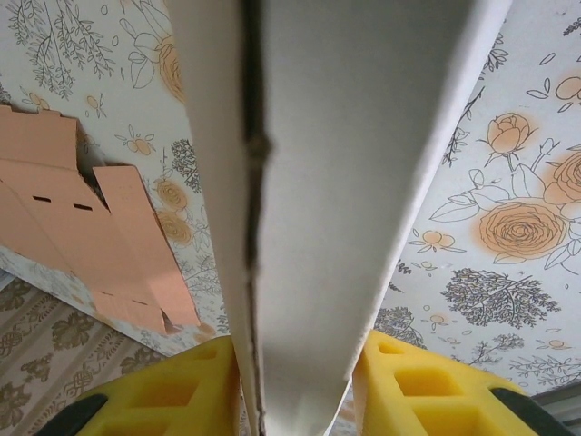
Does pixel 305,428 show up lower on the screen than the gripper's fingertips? Yes.
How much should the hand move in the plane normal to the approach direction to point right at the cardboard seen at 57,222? 0.224 meters left and 0.075 meters down.
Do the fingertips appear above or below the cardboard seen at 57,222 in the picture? Below.
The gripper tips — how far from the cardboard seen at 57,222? Approx. 0.332 meters.
